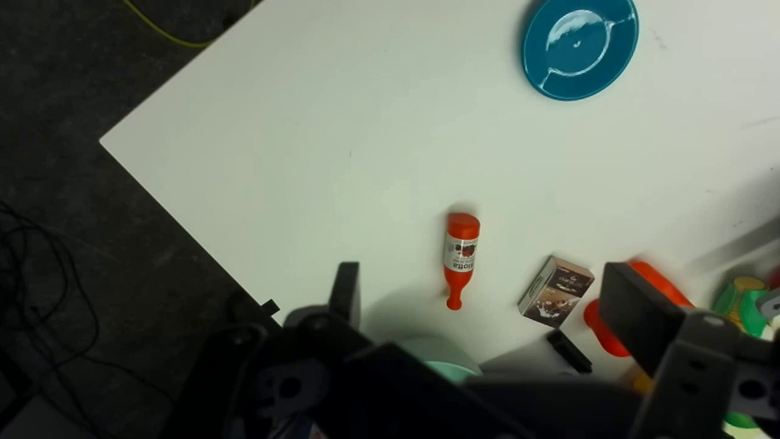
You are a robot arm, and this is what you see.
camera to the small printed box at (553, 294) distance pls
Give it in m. Roughly 0.50 metres from the viewpoint.
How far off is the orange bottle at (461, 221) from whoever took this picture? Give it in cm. 46 centimetres.
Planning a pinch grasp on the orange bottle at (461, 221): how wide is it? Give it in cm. Looks like 3 centimetres.
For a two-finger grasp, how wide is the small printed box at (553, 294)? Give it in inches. I'd put it at 2 inches.
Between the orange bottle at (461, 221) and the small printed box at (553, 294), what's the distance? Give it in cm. Approximately 14 centimetres.
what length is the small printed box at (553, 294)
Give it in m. 0.08 metres, roughly.
